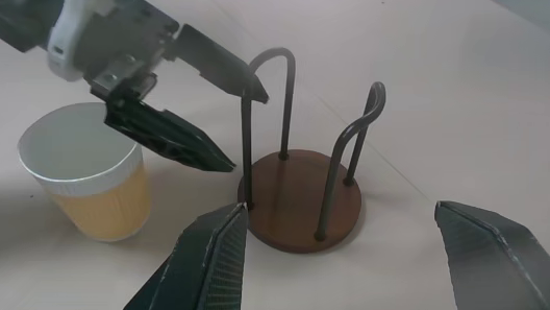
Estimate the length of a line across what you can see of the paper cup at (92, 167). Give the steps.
Actual span ≈ 10.1 cm
Opposite edges: (46, 115), (142, 225)
Span in the image = √((142 − 46)² + (225 − 115)²) = 146 px
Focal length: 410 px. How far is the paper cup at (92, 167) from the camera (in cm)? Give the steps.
Distance from the camera = focal length × actual span ÷ span in the image = 410 × 10.1 ÷ 146 = 28.4 cm
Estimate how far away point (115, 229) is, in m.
0.30
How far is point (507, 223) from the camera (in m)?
0.08
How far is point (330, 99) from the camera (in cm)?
43.7
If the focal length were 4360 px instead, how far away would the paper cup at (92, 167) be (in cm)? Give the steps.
Distance from the camera = focal length × actual span ÷ span in the image = 4360 × 10.1 ÷ 146 = 301.6 cm
